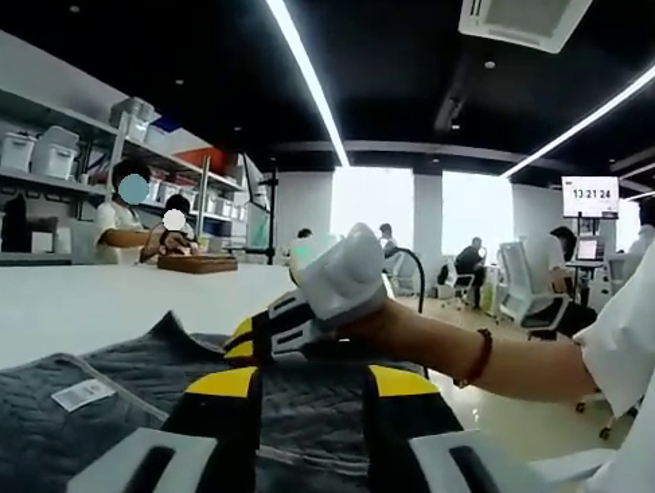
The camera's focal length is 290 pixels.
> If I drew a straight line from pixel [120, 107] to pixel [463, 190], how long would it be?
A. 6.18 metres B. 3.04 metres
A
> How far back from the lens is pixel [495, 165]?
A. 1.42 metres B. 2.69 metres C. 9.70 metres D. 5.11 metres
D
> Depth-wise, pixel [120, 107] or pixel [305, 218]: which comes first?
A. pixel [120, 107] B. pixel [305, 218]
A
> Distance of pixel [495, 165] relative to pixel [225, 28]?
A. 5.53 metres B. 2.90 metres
A
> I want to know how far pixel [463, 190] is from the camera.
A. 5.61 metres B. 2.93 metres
A
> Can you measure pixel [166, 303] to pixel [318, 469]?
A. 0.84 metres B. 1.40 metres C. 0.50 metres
C
